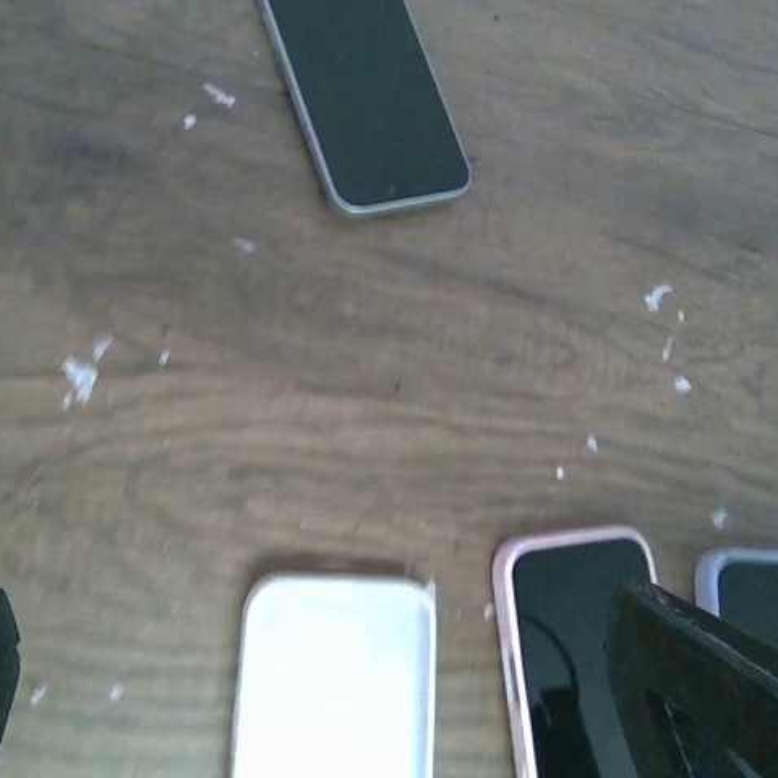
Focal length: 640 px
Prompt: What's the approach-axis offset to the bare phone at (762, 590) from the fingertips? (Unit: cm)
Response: 15.3

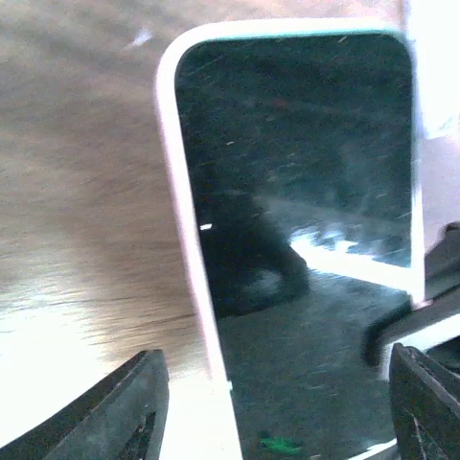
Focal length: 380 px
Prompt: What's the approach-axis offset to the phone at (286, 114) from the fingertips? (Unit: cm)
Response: 3.0

